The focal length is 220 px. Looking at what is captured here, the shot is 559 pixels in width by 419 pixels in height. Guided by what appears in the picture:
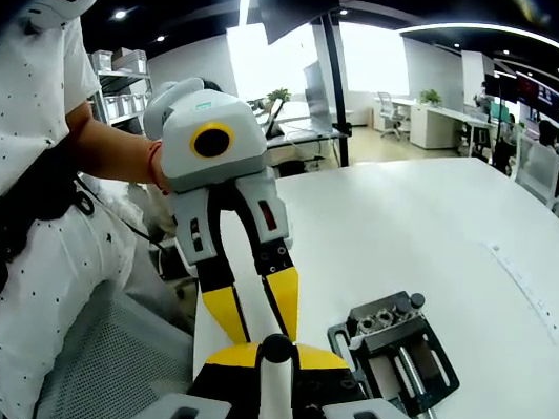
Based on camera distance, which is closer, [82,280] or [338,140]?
[82,280]

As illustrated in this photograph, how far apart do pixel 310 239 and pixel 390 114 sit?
13.784 ft

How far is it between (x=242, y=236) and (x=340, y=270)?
8.58 inches

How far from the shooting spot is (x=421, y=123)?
9.718ft

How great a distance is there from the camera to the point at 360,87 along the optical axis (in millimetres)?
3951

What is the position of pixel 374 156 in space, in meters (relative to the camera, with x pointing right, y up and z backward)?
(1.329, 0.768, -2.881)

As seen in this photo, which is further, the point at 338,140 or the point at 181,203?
the point at 338,140

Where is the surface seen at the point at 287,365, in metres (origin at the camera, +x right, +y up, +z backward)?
(0.011, -0.188, -0.220)

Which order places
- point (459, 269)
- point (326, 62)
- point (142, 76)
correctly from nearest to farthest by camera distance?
point (459, 269) → point (142, 76) → point (326, 62)

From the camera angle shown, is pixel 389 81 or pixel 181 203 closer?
pixel 181 203

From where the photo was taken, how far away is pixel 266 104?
283.2cm

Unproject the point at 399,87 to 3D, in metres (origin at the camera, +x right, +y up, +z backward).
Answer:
(2.621, 2.774, -3.859)

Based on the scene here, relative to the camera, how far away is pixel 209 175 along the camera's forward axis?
0.502ft

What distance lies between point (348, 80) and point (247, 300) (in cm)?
478.6

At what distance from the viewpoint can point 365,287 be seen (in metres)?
0.31

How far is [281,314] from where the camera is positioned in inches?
5.08

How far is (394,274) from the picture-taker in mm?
318

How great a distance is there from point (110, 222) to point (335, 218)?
0.42 meters

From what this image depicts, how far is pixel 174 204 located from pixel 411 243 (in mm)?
403

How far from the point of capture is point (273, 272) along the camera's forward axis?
0.460ft

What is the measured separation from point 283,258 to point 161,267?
0.97 meters

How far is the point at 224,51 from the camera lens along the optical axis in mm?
3314

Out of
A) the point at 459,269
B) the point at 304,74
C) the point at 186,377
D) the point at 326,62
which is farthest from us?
the point at 326,62
